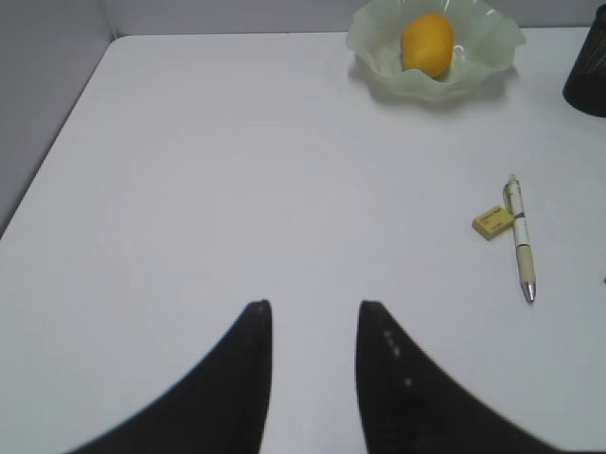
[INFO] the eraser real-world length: 3.3 centimeters
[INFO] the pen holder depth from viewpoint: 52.9 centimeters
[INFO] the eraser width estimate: 2.3 centimeters
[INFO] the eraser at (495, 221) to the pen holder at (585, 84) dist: 23.1 centimeters
